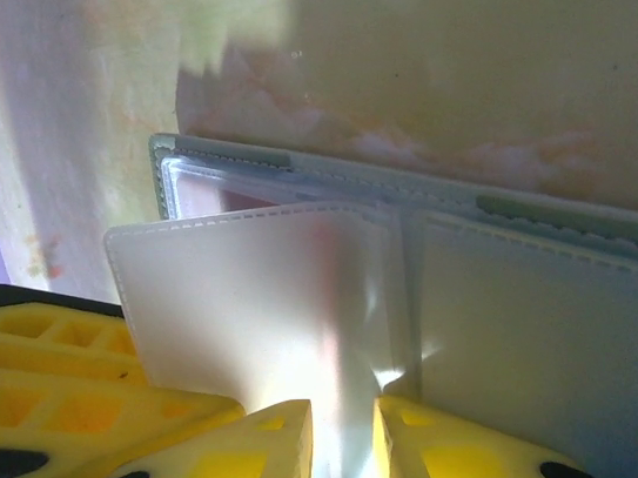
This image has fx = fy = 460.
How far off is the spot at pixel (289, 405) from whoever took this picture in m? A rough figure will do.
0.09m

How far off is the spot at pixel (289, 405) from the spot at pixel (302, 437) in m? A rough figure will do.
0.01m

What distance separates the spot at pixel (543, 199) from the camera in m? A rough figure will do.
0.06m

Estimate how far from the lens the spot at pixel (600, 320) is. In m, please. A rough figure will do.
0.06m

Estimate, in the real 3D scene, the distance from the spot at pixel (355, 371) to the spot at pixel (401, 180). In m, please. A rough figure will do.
0.04m

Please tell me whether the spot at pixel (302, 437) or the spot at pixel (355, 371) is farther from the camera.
The spot at pixel (355, 371)

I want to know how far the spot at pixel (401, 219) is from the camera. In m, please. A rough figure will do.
0.08m

